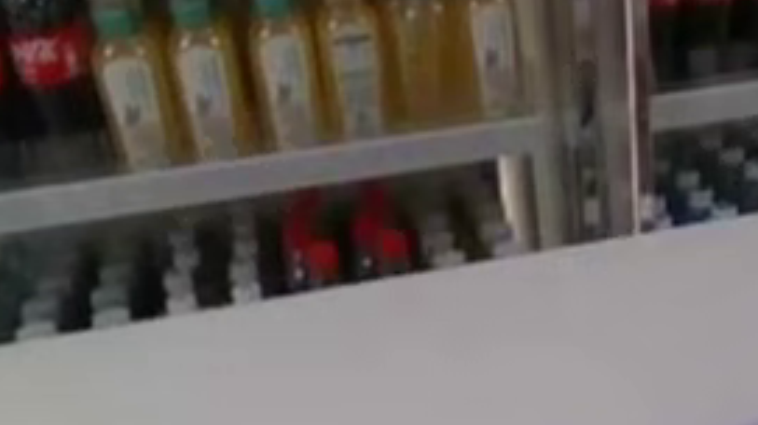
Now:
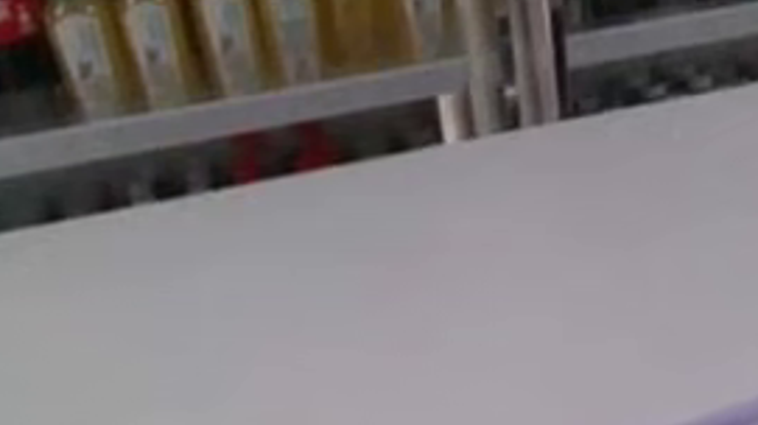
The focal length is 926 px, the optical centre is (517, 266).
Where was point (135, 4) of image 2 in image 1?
[189, 48]
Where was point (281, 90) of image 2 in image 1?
[339, 145]
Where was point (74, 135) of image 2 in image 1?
[116, 185]
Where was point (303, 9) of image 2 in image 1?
[367, 60]
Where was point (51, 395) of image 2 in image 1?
out of view
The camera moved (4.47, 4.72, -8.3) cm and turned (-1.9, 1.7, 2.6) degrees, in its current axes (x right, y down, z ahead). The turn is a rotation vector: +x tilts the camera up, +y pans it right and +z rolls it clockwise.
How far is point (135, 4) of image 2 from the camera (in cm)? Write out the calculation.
Same point in image 1: (189, 48)
Lens distortion: small
Corrected for the turn = (189, 48) rotated by (1.9, -1.7, -2.6) degrees = (144, 29)
Disparity in y = 29 - 4 = 25 px
Pixels from centre = 29 - 266 = -237 px
Depth = (focal length * move down - pixels from centre * move ahead) / disparity = (926 * 4.72 - (-237) * (-8.3)) / 25 = (4370.72 - 1967.1) / 25 = 2403.62 / 25 = 96.1 cm
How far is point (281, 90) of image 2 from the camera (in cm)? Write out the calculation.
Same point in image 1: (339, 145)
Lens distortion: small
Corrected for the turn = (339, 145) rotated by (1.9, -1.7, -2.6) degrees = (303, 122)
Disparity in y = 122 - 90 = 32 px
Pixels from centre = 122 - 266 = -144 px
Depth = (focal length * move down - pixels from centre * move ahead) / disparity = (926 * 4.72 - (-144) * (-8.3)) / 32 = (4370.72 - 1195.2) / 32 = 3175.52 / 32 = 99.2 cm
